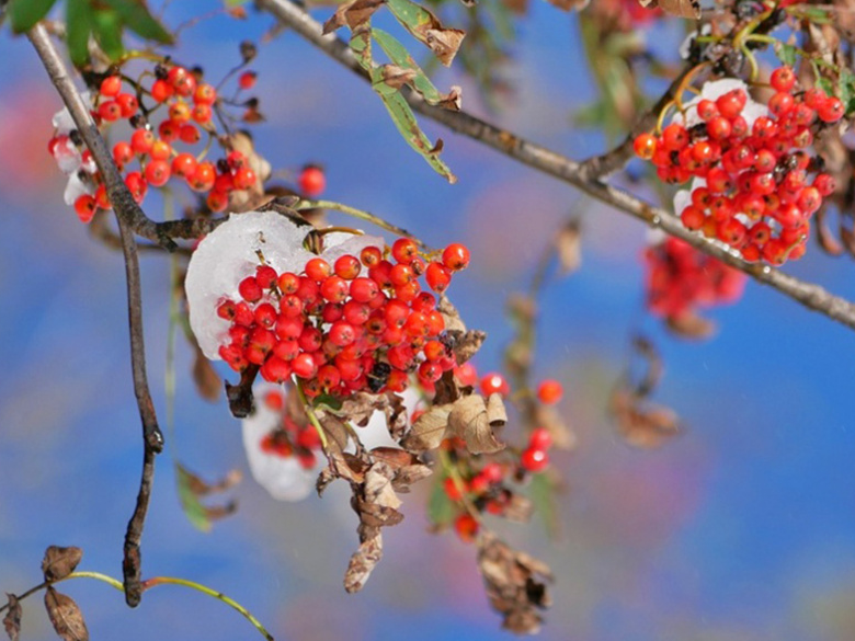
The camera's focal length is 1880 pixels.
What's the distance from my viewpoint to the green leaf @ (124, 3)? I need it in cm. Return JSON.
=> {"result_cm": 50.6}
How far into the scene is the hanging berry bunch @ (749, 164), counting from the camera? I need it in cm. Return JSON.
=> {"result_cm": 66.0}
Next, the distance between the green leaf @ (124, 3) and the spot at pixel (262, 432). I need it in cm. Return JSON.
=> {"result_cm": 32.1}
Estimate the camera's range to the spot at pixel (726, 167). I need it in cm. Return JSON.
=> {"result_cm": 66.6}
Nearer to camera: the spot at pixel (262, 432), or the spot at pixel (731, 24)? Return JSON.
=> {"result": "spot at pixel (731, 24)"}
